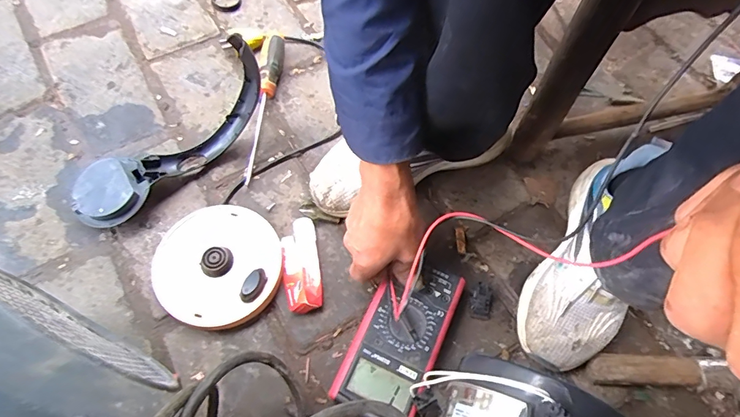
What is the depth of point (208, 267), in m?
0.47
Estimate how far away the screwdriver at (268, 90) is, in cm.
58.3
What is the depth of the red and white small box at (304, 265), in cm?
49.7
